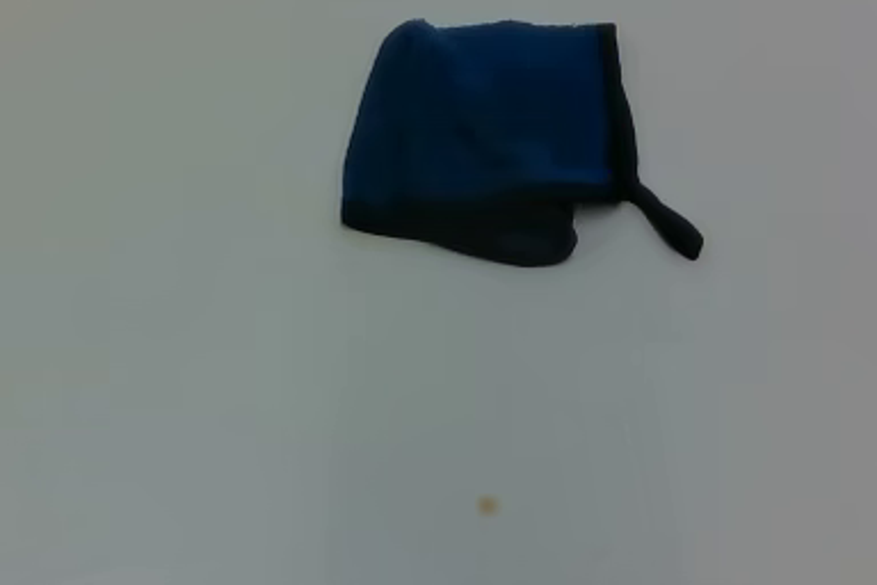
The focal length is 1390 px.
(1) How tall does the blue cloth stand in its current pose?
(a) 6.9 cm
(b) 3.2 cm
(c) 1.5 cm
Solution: c
